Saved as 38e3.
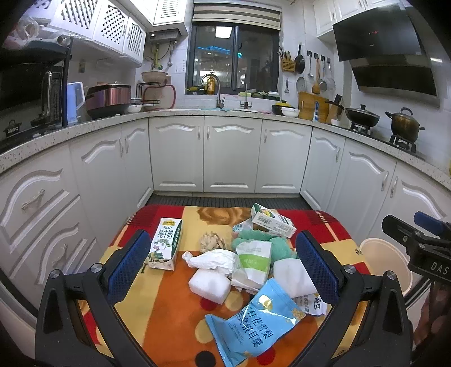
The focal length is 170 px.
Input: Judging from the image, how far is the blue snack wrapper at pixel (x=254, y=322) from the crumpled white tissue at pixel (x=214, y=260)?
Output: 4.7 inches.
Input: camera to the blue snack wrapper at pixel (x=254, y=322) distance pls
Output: 6.2 inches.
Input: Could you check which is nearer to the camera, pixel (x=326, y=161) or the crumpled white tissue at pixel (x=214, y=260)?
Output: The crumpled white tissue at pixel (x=214, y=260).
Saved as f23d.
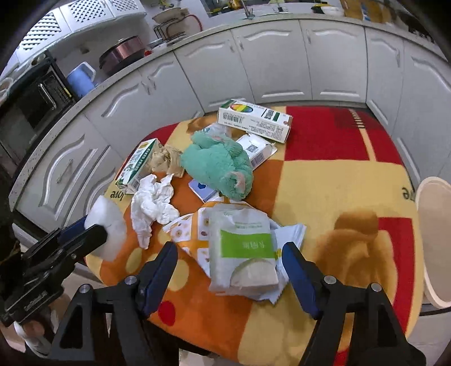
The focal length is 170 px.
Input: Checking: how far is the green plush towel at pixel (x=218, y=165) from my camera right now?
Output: 6.5 inches.
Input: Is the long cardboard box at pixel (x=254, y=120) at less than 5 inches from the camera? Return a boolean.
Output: False
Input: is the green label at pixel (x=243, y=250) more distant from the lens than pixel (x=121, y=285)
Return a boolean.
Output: True
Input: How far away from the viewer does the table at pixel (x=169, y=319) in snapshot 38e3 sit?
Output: 7.4 inches.
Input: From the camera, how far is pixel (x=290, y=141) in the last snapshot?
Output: 9.2 inches.
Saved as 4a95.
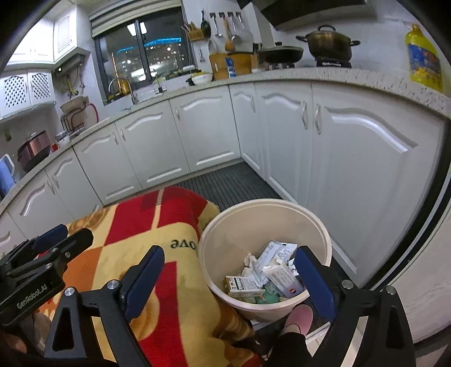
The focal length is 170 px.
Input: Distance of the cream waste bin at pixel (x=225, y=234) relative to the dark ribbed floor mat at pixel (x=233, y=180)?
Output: 37.2 inches.
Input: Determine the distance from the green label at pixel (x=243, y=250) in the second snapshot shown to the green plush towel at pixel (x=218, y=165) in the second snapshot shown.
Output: 3.2 inches.
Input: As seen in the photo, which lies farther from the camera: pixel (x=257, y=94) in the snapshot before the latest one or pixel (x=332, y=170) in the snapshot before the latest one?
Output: Pixel (x=257, y=94) in the snapshot before the latest one.
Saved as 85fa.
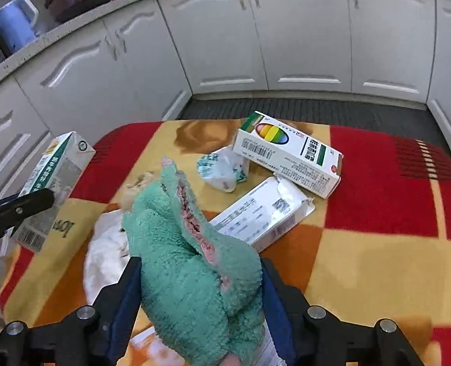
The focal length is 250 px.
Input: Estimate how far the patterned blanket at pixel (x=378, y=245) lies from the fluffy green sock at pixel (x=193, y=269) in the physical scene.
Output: 7.0 inches.
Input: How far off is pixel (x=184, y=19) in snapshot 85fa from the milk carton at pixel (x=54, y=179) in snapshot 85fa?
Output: 48.0 inches.
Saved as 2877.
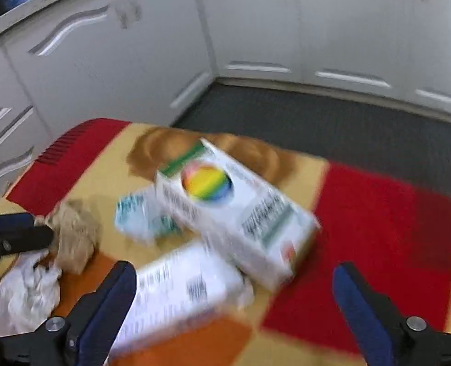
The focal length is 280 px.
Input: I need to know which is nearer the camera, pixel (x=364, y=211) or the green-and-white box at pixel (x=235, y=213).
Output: The green-and-white box at pixel (x=235, y=213).
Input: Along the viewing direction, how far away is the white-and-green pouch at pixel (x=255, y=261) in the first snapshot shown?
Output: 8.9 inches.
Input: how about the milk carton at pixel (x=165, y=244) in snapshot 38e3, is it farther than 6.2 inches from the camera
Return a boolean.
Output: True
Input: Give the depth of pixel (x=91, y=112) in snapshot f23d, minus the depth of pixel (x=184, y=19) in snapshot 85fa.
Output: -23.4 inches.
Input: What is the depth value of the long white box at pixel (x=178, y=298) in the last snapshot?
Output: 6.6 inches.
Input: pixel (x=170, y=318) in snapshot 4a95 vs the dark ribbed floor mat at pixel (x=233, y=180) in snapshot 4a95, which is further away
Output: The dark ribbed floor mat at pixel (x=233, y=180) in snapshot 4a95.
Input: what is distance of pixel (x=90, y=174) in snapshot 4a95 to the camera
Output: 45.5 inches.
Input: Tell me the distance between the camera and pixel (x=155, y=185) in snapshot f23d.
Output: 9.8 inches.
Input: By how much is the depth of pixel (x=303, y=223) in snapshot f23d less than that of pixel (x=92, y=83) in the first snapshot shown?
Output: 28.0 inches.
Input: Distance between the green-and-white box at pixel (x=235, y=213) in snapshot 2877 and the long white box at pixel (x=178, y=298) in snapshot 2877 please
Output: 2.6 inches.
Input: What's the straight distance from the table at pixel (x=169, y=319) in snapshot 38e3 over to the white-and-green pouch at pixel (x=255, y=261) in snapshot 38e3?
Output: 6.2 inches.
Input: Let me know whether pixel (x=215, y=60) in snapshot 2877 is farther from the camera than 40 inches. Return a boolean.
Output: True
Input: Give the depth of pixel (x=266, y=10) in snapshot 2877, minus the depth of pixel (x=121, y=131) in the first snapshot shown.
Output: 7.4 inches.
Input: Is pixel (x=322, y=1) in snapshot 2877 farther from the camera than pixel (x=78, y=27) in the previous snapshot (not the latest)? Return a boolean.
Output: True
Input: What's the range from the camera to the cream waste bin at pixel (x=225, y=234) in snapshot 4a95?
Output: 16.6 inches.
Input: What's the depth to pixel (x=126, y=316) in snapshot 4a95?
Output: 2.1 inches.
